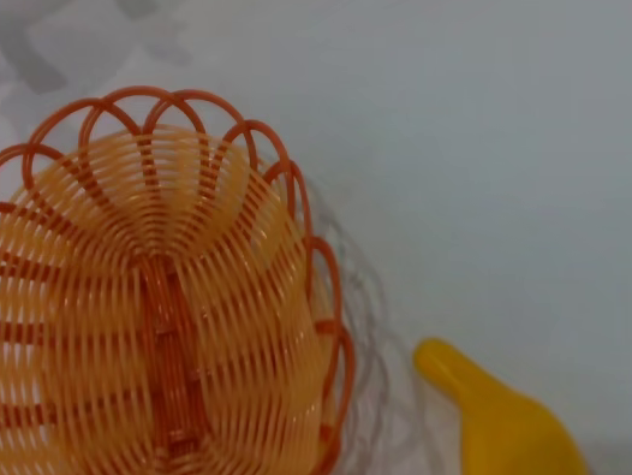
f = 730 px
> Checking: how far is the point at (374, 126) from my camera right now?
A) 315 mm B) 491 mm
A
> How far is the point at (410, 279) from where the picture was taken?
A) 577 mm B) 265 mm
B
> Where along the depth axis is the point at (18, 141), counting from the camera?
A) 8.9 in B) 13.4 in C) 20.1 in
B
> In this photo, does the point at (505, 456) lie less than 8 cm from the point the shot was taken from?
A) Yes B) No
B
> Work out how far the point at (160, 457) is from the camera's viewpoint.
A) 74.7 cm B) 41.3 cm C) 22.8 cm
C
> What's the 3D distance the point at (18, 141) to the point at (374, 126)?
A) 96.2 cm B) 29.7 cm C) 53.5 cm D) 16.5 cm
D
